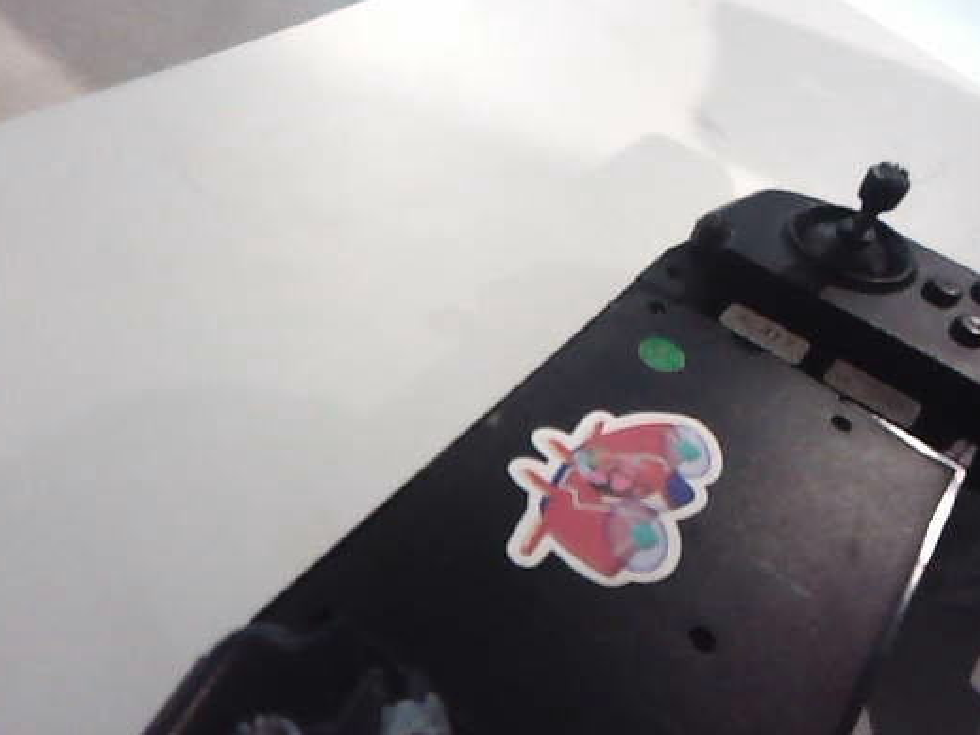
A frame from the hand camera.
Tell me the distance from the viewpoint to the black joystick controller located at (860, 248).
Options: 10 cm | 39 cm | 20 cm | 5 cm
20 cm
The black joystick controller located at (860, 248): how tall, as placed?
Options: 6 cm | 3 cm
6 cm
